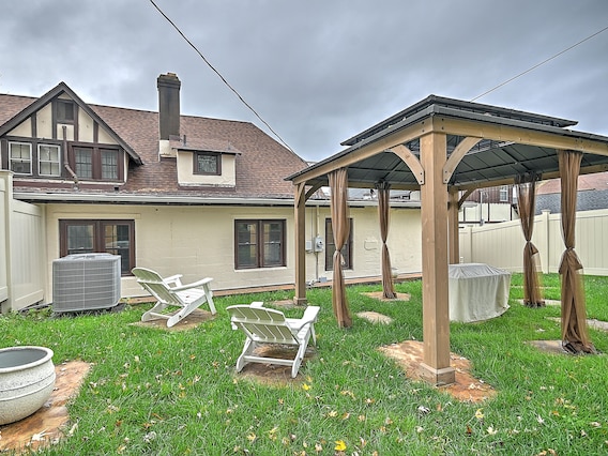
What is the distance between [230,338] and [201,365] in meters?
0.90

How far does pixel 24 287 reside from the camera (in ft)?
20.1

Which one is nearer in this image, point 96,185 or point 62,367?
point 62,367

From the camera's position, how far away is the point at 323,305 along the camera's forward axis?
6.89m

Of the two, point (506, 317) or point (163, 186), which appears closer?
point (506, 317)

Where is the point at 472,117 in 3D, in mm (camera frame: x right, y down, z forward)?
(1785, -1178, 3583)

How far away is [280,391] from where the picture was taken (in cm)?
323

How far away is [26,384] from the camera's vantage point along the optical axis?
8.47 feet

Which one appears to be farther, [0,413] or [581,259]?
[581,259]

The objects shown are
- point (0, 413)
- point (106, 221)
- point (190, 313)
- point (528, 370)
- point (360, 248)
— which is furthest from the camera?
point (360, 248)

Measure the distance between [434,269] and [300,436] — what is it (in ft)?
6.78

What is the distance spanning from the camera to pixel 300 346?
3853mm

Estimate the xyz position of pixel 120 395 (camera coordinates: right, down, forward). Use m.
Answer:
(-1.75, 1.60, 3.06)

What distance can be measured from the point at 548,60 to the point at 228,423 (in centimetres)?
1144

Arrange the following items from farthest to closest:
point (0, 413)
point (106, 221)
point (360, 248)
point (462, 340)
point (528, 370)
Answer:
point (360, 248)
point (106, 221)
point (462, 340)
point (528, 370)
point (0, 413)

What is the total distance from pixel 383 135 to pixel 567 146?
2.48 meters

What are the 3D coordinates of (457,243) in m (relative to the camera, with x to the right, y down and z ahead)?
(4.38, 0.44, 9.62)

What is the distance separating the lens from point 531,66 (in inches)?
389

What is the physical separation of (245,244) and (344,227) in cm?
442

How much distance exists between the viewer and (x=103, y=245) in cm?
771

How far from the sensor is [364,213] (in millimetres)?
10713

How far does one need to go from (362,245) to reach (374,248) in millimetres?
467

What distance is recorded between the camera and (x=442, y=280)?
3549 mm
